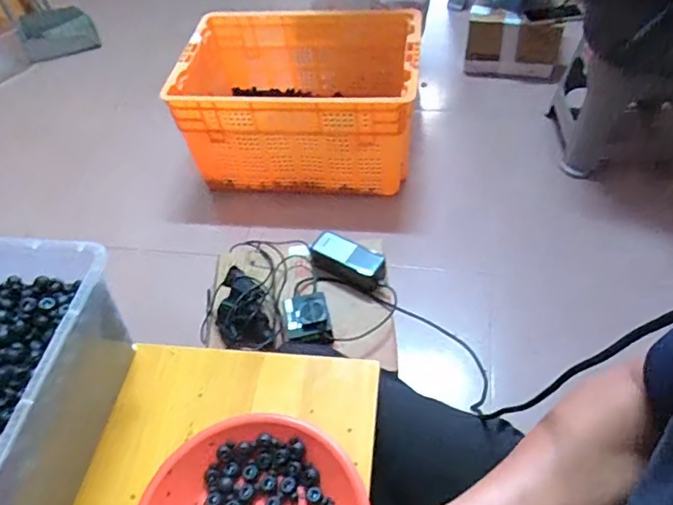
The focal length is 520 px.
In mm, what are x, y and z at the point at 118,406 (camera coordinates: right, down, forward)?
(-222, 157, 531)

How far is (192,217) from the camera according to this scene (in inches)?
97.46

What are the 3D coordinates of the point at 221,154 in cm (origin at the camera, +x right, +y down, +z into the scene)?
(-29.3, -24.8, 133.1)

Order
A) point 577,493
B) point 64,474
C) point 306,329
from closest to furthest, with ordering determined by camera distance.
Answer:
point 577,493, point 64,474, point 306,329

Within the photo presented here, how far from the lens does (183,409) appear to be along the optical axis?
0.524 m

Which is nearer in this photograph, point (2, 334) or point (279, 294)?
point (2, 334)

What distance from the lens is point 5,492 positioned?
38.6cm

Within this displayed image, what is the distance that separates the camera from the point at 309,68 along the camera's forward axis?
1.557 meters

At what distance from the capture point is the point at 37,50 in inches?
82.69

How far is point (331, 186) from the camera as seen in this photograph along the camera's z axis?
1.356 m

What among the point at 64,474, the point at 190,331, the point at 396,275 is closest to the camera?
the point at 64,474

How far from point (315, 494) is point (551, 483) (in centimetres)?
19.5

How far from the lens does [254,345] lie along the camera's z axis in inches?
33.02

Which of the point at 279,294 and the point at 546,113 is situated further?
the point at 546,113

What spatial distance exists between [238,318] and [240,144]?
59.0cm

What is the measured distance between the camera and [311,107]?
1.172 metres

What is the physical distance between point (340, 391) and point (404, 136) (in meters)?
0.832

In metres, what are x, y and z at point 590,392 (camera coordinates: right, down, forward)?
(0.197, 0.109, 0.397)

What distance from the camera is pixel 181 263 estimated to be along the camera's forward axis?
137.8 centimetres

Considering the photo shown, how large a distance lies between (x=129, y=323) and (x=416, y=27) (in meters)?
1.131

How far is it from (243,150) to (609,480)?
3.677ft

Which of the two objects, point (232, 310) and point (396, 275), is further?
point (396, 275)

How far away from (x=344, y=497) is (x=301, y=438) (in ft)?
0.208
